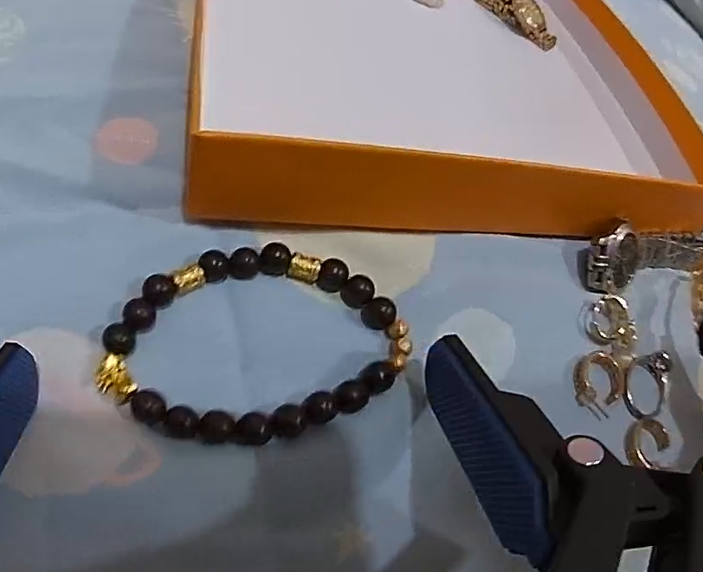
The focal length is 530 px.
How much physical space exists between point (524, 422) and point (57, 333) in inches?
4.02

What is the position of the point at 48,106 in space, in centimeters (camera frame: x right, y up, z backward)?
(-9.5, 5.6, -14.2)

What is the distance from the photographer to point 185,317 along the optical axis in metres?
0.124

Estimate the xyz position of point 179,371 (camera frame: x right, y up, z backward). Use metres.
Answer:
(-0.039, -0.020, -0.118)

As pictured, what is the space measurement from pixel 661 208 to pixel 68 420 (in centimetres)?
19.3

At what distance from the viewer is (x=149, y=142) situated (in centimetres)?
14.6

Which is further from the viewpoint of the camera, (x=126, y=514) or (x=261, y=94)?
(x=261, y=94)

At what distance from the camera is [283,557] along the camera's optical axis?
0.105 metres

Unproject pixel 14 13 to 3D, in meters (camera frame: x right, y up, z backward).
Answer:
(-0.129, 0.105, -0.158)

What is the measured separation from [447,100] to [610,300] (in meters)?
0.096

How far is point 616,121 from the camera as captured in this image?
22.5 centimetres

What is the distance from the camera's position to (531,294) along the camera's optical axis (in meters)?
0.157

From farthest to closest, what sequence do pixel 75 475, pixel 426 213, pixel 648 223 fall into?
pixel 648 223, pixel 426 213, pixel 75 475

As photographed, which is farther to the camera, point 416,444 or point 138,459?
point 416,444

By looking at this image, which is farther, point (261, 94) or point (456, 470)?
point (261, 94)

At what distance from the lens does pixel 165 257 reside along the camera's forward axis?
0.426 feet

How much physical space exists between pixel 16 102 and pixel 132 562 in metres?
0.141

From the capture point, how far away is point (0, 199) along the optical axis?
0.122 meters

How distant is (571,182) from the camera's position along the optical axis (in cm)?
14.6

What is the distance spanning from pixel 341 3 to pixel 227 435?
18.5 cm

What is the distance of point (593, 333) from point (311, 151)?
10.4 centimetres

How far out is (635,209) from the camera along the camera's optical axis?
0.165m

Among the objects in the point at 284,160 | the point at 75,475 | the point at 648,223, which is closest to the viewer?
the point at 75,475
